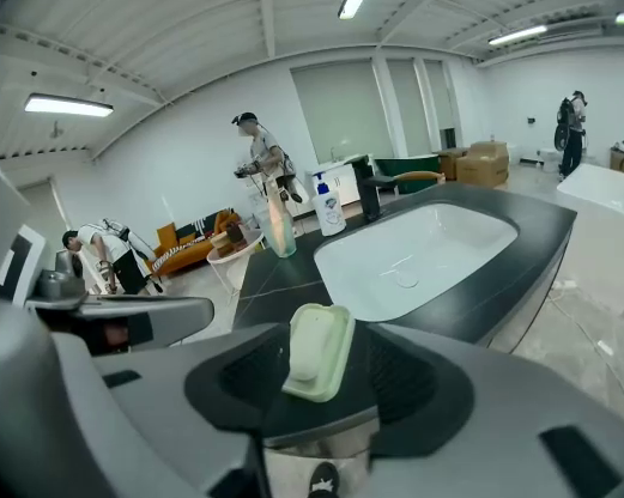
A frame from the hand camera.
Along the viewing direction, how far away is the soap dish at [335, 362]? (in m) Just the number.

0.181

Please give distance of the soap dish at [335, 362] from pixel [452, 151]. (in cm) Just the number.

370.8

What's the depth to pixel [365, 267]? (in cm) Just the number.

46.0

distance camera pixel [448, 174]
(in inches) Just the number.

97.3

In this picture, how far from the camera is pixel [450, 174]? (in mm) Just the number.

2423

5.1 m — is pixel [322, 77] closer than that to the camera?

Yes.

